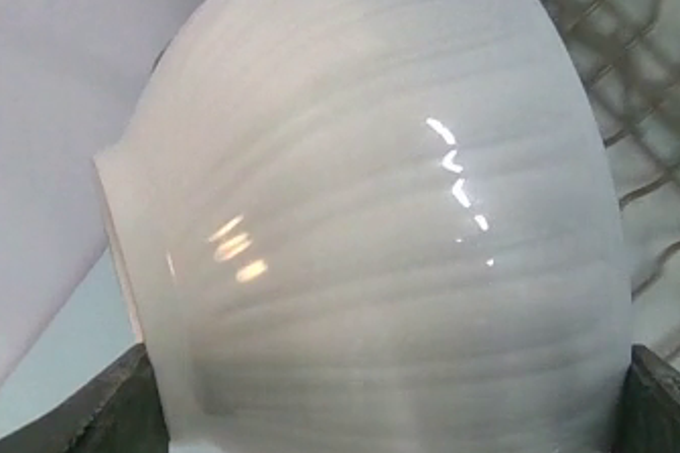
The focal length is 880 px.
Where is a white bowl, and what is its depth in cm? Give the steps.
Location: (366, 242)
Opposite edges: (132, 315), (605, 162)
Size in the image = √((605 − 132)² + (315 − 162)²) = 497 px
Physical size ≈ 7.2 cm
Depth = focal length × physical size ÷ size in the image = 880 × 7.2 ÷ 497 = 12.7 cm
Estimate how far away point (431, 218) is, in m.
0.12
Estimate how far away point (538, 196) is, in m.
0.12
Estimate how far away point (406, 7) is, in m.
0.13
